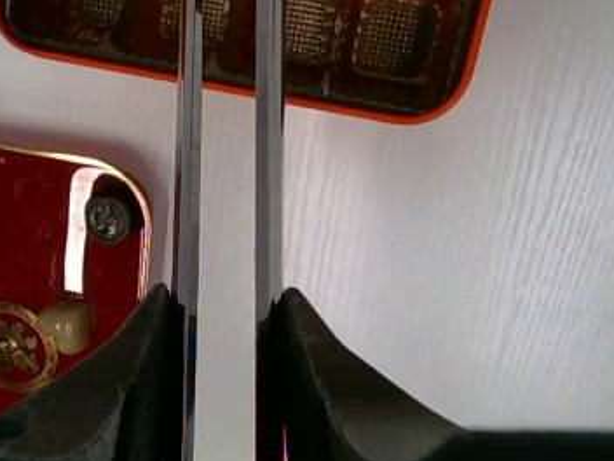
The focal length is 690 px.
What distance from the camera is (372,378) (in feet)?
0.32

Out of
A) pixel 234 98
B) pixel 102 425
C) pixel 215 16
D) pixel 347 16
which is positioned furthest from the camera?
pixel 234 98

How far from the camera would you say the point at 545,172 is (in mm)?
297

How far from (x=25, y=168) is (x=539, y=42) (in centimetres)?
24.0

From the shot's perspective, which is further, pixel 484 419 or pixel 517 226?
pixel 484 419

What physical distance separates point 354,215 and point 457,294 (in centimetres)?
5.9

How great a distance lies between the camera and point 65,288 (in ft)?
1.13

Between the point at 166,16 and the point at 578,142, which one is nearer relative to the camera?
the point at 166,16

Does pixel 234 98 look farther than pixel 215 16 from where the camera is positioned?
Yes

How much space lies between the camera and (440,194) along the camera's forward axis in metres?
0.30

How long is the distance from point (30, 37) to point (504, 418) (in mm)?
271

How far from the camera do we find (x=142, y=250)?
32.5cm

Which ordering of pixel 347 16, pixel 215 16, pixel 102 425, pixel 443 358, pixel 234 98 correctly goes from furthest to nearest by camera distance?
pixel 443 358
pixel 234 98
pixel 347 16
pixel 215 16
pixel 102 425

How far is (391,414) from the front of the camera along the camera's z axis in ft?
0.27

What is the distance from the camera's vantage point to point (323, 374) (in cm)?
9.6

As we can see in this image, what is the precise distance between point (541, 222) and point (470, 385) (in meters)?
0.09

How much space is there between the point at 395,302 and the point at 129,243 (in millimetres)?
130

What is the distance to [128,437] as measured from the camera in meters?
0.08

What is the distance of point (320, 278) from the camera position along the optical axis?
32.6cm

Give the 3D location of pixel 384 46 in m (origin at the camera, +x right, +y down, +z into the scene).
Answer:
(0.031, -0.074, 0.278)

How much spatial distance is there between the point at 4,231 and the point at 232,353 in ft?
0.44

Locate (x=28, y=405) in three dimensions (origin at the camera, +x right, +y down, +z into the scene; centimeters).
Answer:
(-3.4, 2.2, 8.1)

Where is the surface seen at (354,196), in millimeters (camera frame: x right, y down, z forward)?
(21, -15, 311)
